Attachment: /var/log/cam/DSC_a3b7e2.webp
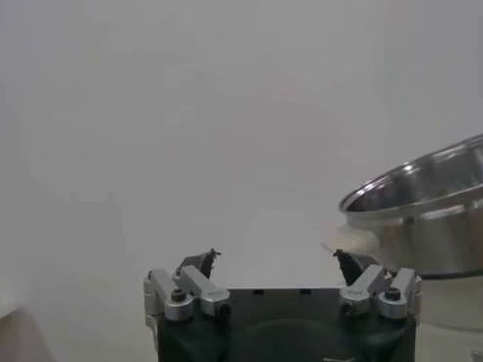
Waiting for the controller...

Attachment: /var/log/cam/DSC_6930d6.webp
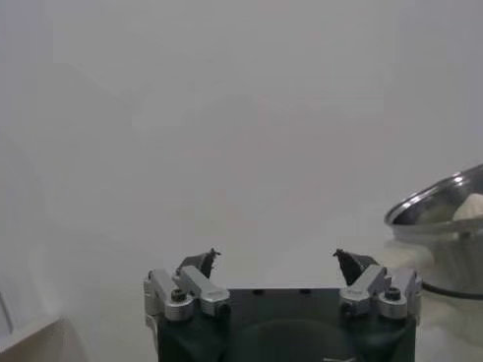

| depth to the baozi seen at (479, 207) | 39.0 centimetres |
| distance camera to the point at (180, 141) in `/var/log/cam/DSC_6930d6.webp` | 67.1 centimetres |
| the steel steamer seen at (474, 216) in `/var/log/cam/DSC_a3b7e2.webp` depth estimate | 25.6 centimetres |
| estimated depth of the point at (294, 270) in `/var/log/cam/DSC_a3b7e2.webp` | 71.2 centimetres |
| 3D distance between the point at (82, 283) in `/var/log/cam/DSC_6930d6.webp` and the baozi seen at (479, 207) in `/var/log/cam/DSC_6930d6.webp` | 72.1 centimetres |
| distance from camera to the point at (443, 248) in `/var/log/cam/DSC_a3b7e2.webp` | 27.7 centimetres |
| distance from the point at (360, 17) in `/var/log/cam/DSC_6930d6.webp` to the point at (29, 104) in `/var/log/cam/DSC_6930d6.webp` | 69.5 centimetres |
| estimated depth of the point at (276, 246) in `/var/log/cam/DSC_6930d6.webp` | 67.6 centimetres |
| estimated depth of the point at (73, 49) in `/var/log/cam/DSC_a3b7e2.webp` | 63.8 centimetres |
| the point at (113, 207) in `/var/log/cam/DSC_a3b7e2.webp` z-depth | 66.9 centimetres |
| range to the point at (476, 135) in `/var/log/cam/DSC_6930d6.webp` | 62.9 centimetres |
